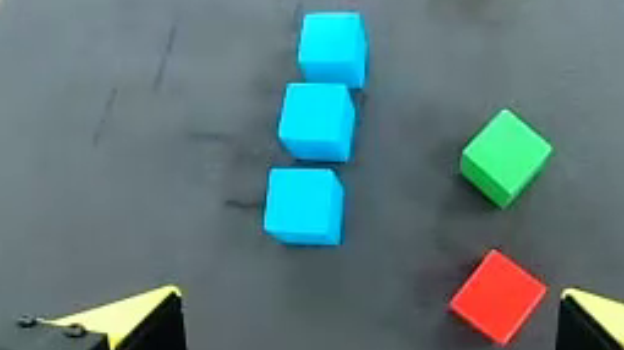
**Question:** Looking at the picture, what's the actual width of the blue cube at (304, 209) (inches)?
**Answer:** 1.4 inches or so.

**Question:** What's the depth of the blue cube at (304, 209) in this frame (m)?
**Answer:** Maybe 0.227 meters.

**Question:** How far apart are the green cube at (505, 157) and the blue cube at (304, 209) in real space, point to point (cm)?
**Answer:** approx 9.3 centimeters

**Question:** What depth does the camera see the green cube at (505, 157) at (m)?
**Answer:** Looks like 0.226 meters.

